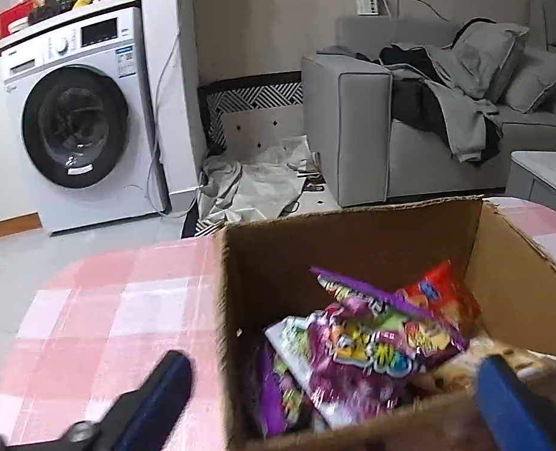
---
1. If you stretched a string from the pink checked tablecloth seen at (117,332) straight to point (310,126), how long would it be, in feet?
6.1 ft
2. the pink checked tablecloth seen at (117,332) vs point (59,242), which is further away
Point (59,242)
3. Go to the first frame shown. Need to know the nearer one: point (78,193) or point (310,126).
Point (78,193)
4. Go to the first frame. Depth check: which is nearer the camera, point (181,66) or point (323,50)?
Point (181,66)
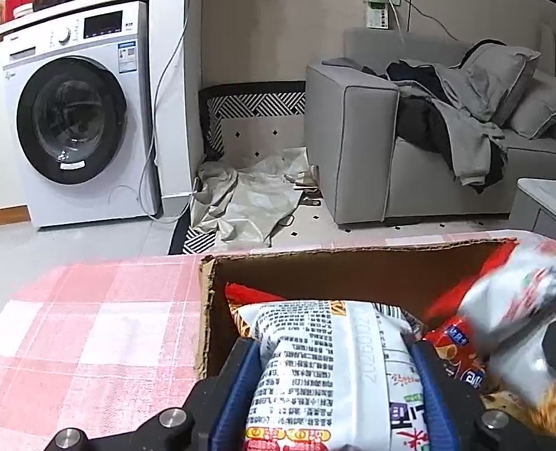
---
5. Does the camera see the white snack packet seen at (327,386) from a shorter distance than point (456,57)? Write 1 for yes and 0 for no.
1
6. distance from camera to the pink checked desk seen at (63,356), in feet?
1.0 ft
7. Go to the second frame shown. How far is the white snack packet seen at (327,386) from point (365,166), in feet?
4.2 ft
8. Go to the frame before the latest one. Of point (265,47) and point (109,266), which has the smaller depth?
Point (109,266)
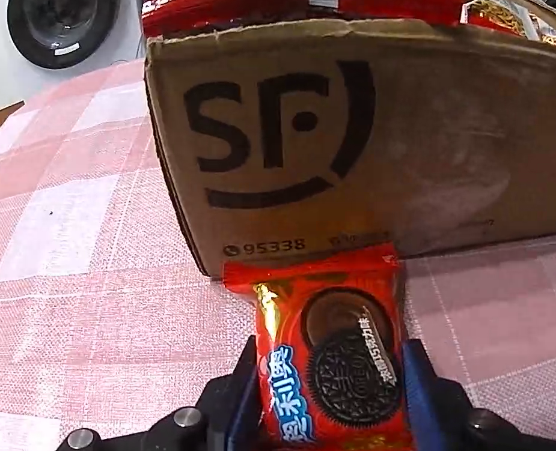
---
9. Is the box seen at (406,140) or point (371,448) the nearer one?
Point (371,448)
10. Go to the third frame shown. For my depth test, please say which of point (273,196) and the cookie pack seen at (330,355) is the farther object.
Point (273,196)
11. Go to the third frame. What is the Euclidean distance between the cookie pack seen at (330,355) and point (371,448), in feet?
0.1 ft
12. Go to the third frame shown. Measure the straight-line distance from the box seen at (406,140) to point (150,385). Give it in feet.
0.4 ft
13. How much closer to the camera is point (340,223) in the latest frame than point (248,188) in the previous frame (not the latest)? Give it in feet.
5.6 ft
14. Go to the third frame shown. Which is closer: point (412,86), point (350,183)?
Point (412,86)
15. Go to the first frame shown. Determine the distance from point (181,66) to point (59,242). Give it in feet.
3.8 ft
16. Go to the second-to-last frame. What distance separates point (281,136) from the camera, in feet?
7.7 ft
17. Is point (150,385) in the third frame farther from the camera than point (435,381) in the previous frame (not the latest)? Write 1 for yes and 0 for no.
1
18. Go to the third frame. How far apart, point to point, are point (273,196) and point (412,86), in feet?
0.2 ft
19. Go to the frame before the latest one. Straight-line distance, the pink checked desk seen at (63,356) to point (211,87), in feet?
6.9 ft
